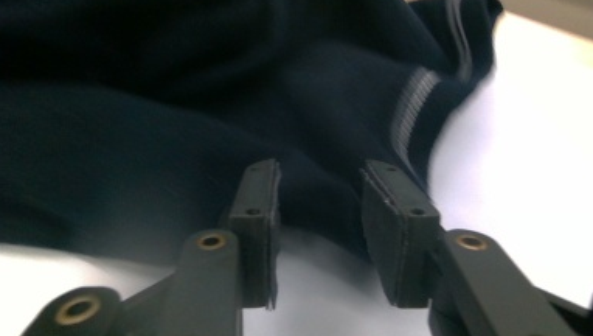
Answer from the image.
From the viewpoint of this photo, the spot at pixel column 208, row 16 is 13.6 centimeters away.
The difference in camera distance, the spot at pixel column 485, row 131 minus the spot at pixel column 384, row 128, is 7.0 centimeters.
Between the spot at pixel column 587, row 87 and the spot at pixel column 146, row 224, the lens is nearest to the spot at pixel column 146, row 224.
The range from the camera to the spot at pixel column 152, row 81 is 14.1 centimeters.
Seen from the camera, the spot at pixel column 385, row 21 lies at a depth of 16.4 centimeters.
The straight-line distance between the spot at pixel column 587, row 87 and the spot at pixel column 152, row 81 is 28.0 centimeters.
